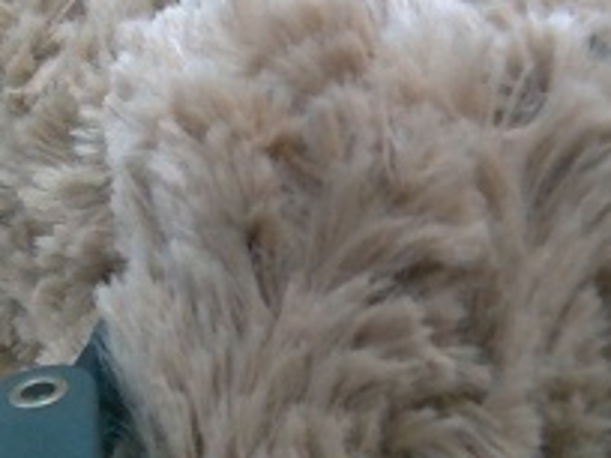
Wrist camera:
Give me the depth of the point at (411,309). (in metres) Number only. 0.070
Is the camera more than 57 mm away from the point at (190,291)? yes
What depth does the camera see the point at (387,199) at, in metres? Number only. 0.072
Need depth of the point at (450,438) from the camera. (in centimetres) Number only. 6.8
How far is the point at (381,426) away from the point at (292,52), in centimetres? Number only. 4.4
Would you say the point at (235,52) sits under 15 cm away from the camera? yes
